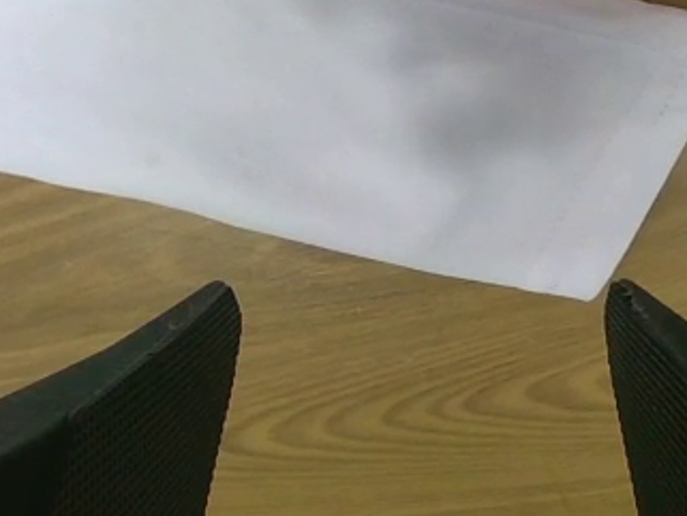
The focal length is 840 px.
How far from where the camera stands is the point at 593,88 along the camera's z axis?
184 millimetres

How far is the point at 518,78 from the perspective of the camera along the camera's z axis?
0.606 feet

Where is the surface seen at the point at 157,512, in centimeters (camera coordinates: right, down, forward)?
(-2.4, 3.3, 11.6)

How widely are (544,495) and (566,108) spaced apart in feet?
0.46

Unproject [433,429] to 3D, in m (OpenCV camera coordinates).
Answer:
(0.029, 0.053, 0.266)

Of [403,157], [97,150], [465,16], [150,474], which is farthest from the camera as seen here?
[97,150]

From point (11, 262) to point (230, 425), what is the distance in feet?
0.28

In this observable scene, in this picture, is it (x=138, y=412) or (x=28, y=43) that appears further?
(x=28, y=43)

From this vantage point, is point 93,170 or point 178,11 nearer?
point 178,11

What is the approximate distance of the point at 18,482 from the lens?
0.08m

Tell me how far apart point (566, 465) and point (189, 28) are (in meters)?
0.17

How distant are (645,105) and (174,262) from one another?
0.458ft

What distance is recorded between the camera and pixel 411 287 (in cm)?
23.7

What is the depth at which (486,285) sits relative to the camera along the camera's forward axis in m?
0.23

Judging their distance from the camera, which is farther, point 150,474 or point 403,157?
point 403,157

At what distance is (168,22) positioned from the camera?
0.20 metres

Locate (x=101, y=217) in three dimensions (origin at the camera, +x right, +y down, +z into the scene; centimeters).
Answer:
(-6.8, -1.2, 24.8)

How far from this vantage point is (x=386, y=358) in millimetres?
254

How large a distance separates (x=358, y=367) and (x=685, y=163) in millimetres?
114

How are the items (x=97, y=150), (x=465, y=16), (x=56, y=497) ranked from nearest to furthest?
(x=56, y=497) → (x=465, y=16) → (x=97, y=150)

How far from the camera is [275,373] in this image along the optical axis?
0.27 meters

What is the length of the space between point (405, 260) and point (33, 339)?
133mm

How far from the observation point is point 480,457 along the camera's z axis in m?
0.27
